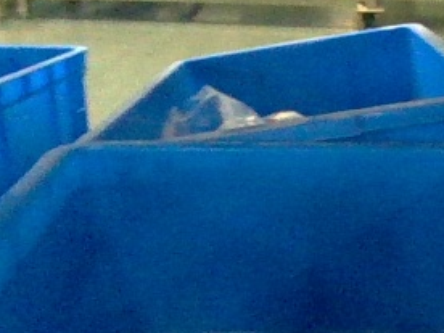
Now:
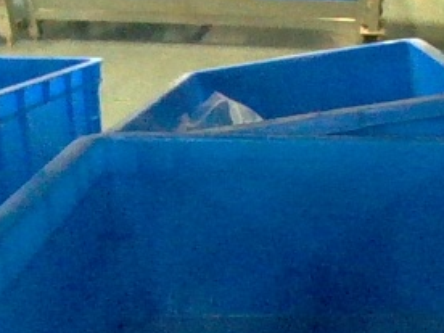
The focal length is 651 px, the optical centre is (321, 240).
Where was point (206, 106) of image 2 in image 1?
[196, 100]
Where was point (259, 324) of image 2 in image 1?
out of view
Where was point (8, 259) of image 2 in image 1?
out of view
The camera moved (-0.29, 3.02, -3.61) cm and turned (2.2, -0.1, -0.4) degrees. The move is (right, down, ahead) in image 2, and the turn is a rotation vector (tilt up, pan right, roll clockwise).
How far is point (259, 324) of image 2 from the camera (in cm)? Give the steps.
Match in image 1: out of view, so can't triangulate
Estimated depth ≈ 54.7 cm
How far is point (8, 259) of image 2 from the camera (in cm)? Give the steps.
Match in image 1: out of view, so can't triangulate
Estimated depth ≈ 32.6 cm
